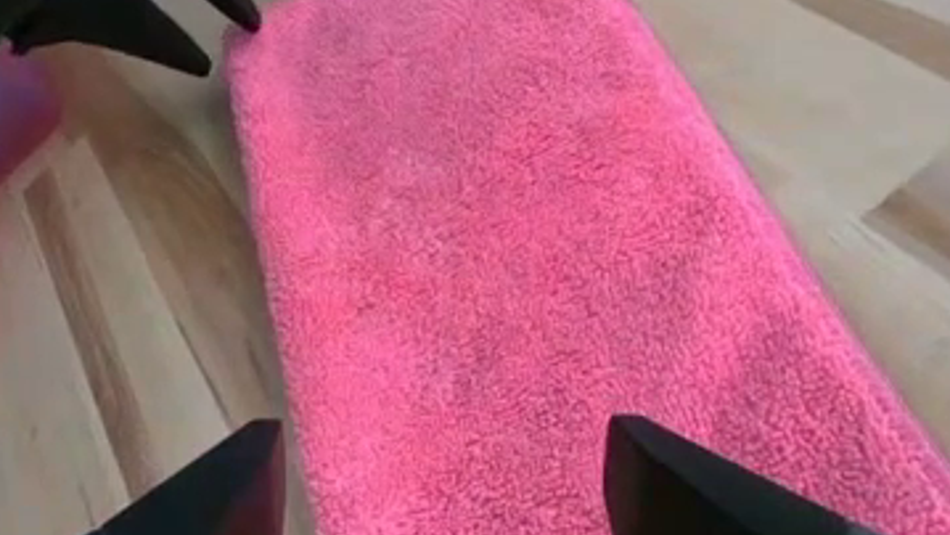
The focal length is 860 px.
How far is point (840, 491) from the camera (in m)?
0.189
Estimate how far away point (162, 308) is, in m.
0.339
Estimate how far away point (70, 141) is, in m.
0.430
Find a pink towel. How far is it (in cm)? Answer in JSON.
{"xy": [535, 268], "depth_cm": 25.6}
